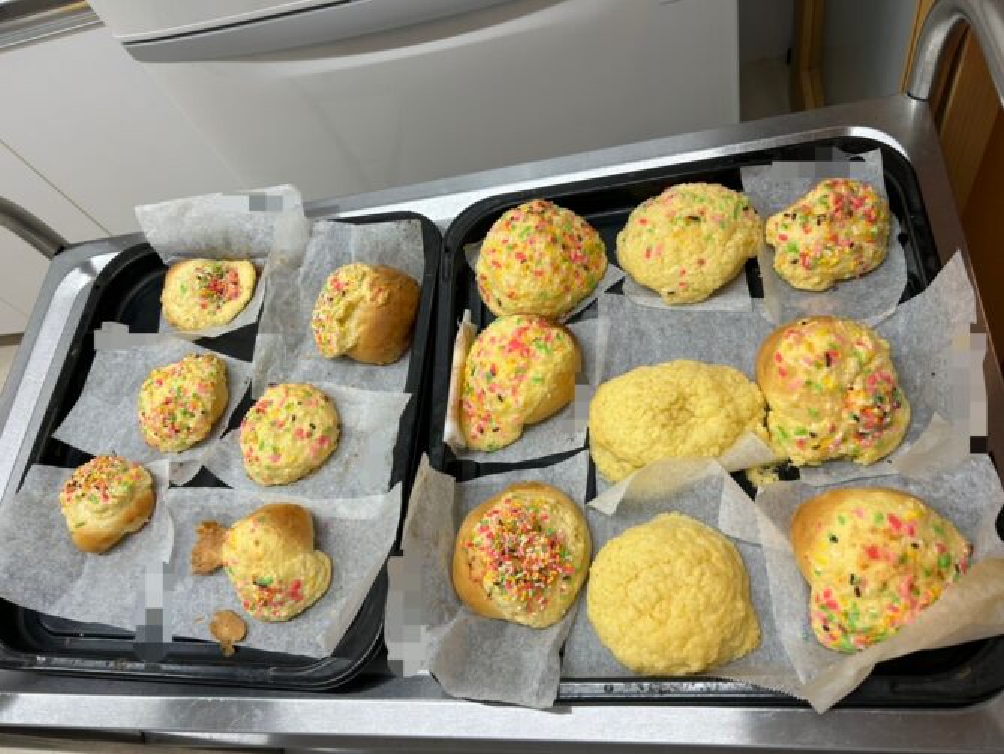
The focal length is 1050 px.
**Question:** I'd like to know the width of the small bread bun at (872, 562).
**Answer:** About 82 millimeters, judging by the image.

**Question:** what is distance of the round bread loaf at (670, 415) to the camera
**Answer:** Maybe 629 millimeters.

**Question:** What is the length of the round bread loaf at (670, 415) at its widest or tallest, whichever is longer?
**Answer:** It's 107 millimeters long.

